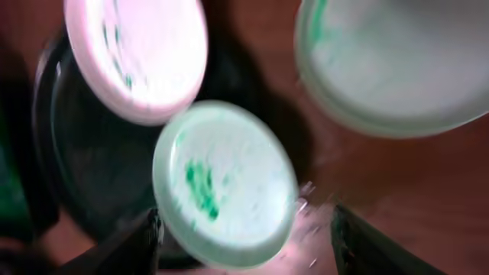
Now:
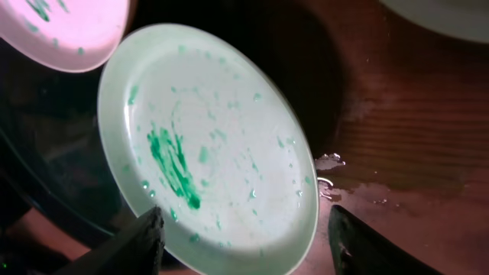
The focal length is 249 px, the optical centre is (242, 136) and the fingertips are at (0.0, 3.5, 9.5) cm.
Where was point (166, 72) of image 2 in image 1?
[208, 130]
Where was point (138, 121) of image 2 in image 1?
[180, 157]
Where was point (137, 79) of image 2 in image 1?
[188, 132]
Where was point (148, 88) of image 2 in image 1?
[194, 136]
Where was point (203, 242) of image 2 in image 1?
[217, 245]
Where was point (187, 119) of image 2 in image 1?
[218, 157]
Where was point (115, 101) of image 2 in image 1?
[168, 142]
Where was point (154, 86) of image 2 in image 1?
[199, 137]
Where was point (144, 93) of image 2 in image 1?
[190, 139]
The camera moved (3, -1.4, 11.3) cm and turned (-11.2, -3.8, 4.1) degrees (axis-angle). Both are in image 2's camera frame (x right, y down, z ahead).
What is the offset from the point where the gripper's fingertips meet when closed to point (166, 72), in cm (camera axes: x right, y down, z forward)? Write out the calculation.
Match in image 1: (208, 130)
Lens distortion: small
Corrected for the turn = (208, 130) rotated by (11.2, 3.8, -4.1) degrees = (222, 83)
Parallax in x = 222 − 166 = 56 px
Pixels from centre = 222 − 242 = -20 px
Depth = (focal length × move right − pixels from centre × move ahead) ÷ parallax = (249 × 3 − (-20) × 11.3) ÷ 56 = (747 − (-226)) ÷ 56 = 973 ÷ 56 = 17.4 cm
Right of the camera = (x − centre x) × depth ÷ focal length = (166 − 242) × 17.4 ÷ 249 = -5.3 cm
Down from the camera = (y − centre y) × depth ÷ focal length = (72 − 136) × 17.4 ÷ 249 = -4.5 cm
From the fingertips = (right, down, depth) − fingertips = (-5.3, -4.5, 17.4) − (0.0, 3.5, 9.5) = (-5.3, -8.0, 7.9) cm
Between the fingers? no
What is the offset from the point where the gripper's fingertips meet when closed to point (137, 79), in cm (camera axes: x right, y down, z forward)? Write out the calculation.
Match in image 1: (188, 132)
Lens distortion: small
Corrected for the turn = (188, 132) rotated by (11.2, 3.8, -4.1) degrees = (202, 86)
Parallax in x = 202 − 137 = 65 px
Pixels from centre = 202 − 242 = -40 px
Depth = (focal length × move right − pixels from centre × move ahead) ÷ parallax = (249 × 3 − (-40) × 11.3) ÷ 65 = (747 − (-452)) ÷ 65 = 1199 ÷ 65 = 18.4 cm
Right of the camera = (x − centre x) × depth ÷ focal length = (137 − 242) × 18.4 ÷ 249 = -7.8 cm
Down from the camera = (y − centre y) × depth ÷ focal length = (79 − 136) × 18.4 ÷ 249 = -4.2 cm
From the fingertips = (right, down, depth) − fingertips = (-7.8, -4.2, 18.4) − (0.0, 3.5, 9.5) = (-7.8, -7.7, 8.9) cm
Between the fingers? no
